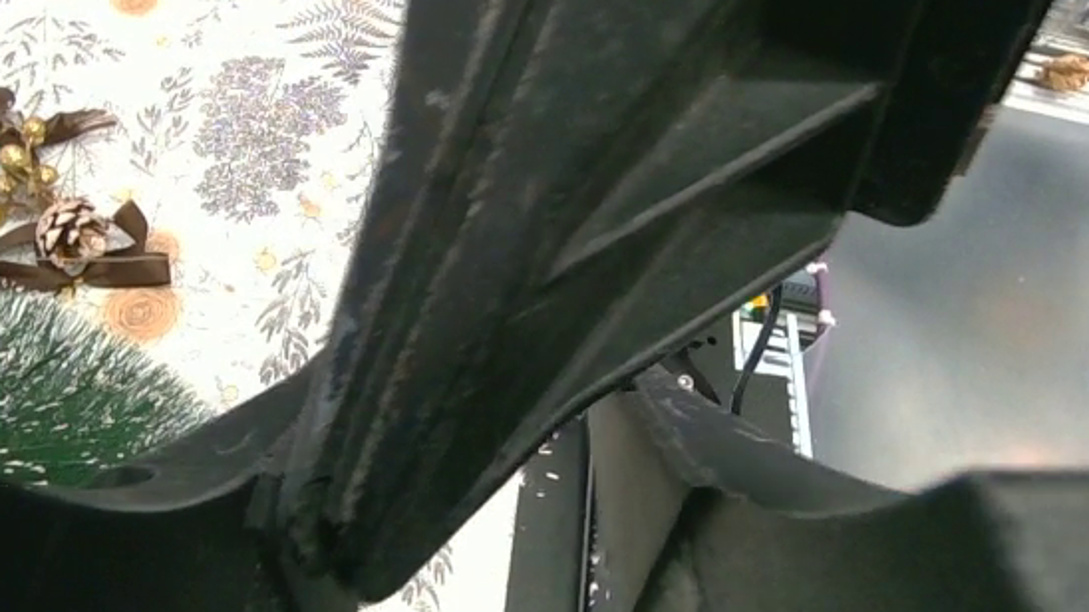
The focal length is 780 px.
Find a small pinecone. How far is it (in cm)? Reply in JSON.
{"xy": [68, 227], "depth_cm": 43.9}
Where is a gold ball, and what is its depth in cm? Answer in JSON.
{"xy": [34, 128], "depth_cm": 48.4}
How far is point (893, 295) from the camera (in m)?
0.543
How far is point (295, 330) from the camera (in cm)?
46.1
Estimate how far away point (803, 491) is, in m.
0.070
